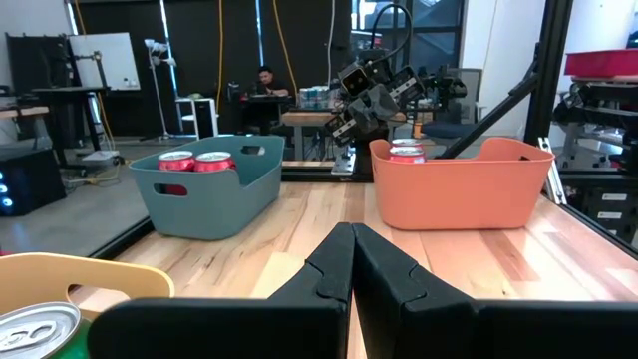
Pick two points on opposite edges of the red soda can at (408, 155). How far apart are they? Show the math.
True span: about 5.3 cm
Opposite edges: (391, 155), (424, 155)
Span in the image = 424 - 391 = 33 px
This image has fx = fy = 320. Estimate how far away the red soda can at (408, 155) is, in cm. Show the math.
Distance from the camera = focal length * true span / span in the image = 320 * 5.3 / 33 = 51.4 cm
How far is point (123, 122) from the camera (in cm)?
446.1
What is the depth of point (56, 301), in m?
0.251
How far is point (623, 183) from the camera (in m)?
0.704
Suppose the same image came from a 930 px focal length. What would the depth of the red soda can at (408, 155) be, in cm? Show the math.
Distance from the camera = focal length * true span / span in the image = 930 * 5.3 / 33 = 149.4 cm
